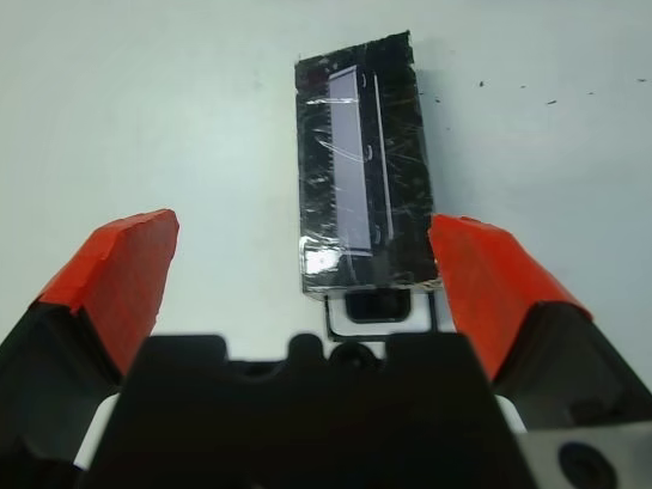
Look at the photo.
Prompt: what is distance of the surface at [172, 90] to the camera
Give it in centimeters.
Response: Roughly 22.8 cm.

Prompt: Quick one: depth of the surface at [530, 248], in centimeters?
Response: 17.1 cm or so.

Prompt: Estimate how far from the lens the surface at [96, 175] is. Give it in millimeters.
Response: About 240 mm from the camera.

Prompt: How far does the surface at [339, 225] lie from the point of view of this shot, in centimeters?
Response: Maybe 15.6 cm.

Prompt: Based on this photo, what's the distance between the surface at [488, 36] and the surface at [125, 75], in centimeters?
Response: Around 22.3 cm.

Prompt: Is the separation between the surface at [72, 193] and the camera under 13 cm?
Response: No

